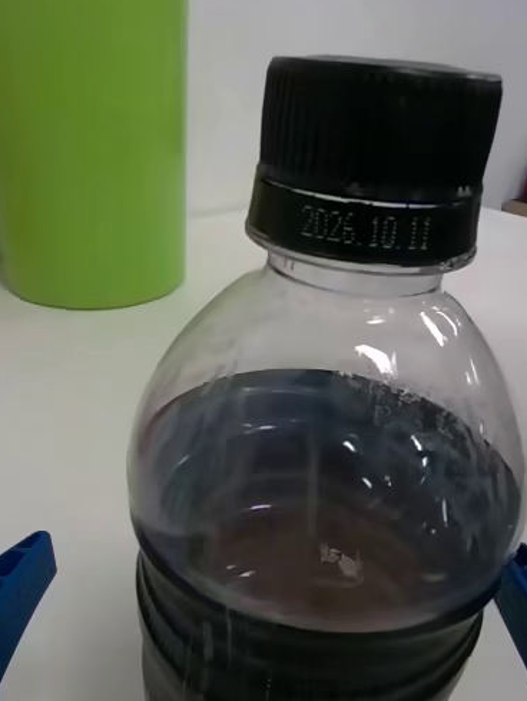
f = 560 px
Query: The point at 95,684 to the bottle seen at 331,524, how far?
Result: about 0.150 m
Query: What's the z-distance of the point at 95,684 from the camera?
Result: about 0.182 m
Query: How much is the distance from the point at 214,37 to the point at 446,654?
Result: about 0.636 m
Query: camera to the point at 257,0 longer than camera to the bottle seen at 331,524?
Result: yes
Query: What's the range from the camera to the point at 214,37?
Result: about 0.598 m
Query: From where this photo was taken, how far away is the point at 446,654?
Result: about 0.087 m
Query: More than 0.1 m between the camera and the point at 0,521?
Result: yes
